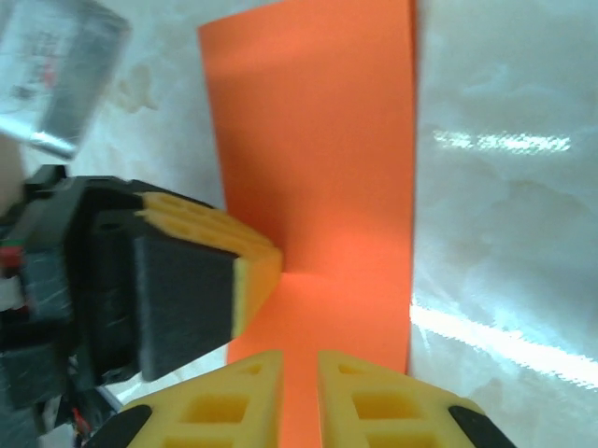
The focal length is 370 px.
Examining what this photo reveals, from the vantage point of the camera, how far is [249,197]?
17.2 centimetres

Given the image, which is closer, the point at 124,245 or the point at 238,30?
the point at 124,245

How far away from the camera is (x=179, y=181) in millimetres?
207

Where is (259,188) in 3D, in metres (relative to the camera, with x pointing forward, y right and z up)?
(0.167, -0.018, 0.018)

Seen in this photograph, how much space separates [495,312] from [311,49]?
0.110 meters

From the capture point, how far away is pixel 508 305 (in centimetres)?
11.0

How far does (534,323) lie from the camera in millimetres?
106

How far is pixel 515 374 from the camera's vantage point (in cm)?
11.3

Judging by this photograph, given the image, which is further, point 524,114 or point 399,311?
point 399,311

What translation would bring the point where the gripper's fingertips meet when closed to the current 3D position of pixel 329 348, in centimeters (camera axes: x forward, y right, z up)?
(6.6, 1.2, -1.7)

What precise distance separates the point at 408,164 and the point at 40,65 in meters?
0.104

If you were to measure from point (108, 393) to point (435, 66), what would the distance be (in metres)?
0.394

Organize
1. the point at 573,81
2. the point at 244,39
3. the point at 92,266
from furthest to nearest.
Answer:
1. the point at 244,39
2. the point at 92,266
3. the point at 573,81

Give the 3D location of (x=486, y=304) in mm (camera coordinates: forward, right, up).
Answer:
(114, 58, -24)

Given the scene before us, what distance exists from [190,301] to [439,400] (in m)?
0.085

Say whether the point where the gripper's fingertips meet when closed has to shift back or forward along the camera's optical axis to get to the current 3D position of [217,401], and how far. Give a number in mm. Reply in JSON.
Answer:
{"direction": "back", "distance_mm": 23}

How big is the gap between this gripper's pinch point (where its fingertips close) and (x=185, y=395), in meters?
0.034

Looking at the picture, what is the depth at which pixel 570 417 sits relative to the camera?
0.346 feet

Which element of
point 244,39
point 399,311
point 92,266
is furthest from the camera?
point 244,39

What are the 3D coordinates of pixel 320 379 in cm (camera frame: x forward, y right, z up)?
(7.7, 0.5, -3.2)

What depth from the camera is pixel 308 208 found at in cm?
15.1

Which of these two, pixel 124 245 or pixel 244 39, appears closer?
pixel 124 245

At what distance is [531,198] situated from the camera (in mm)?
101

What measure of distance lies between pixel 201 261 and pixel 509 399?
0.355 ft

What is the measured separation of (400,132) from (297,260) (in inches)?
2.75

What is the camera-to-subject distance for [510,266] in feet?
0.353

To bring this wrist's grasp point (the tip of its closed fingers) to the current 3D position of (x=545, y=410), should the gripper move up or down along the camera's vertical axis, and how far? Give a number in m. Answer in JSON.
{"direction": "down", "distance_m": 0.020}
